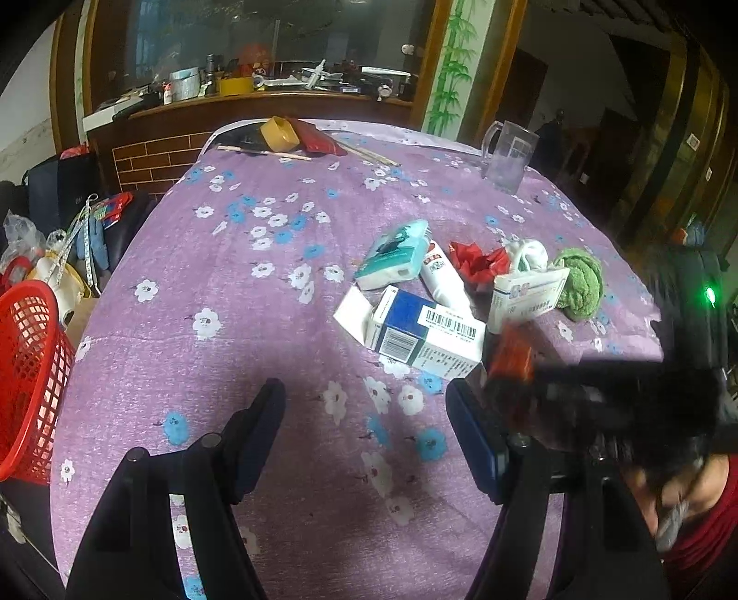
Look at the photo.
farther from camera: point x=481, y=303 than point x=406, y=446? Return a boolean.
True

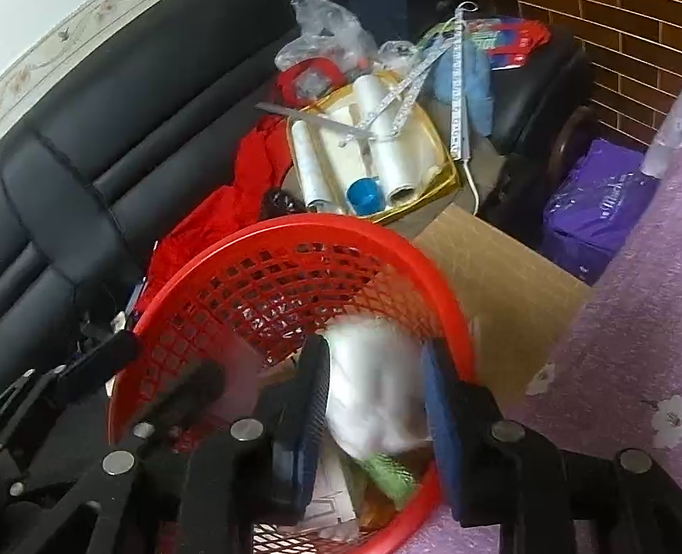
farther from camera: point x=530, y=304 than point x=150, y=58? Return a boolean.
False

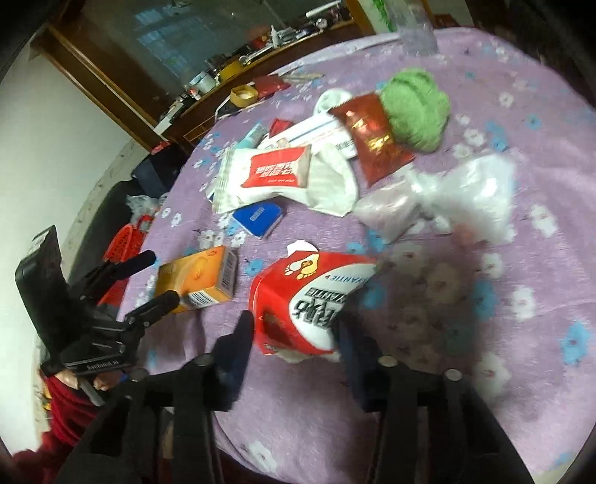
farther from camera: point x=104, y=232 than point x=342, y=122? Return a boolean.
True

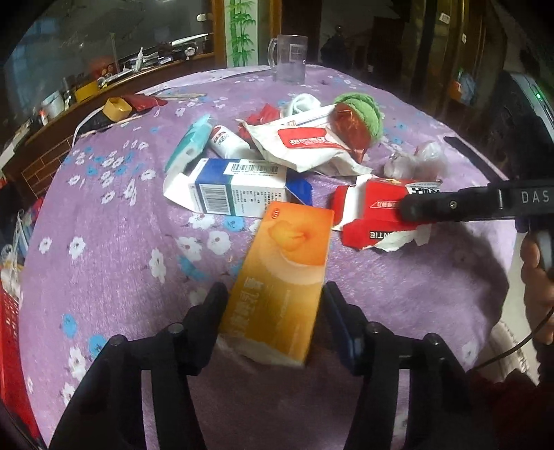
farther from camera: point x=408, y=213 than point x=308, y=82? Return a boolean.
False

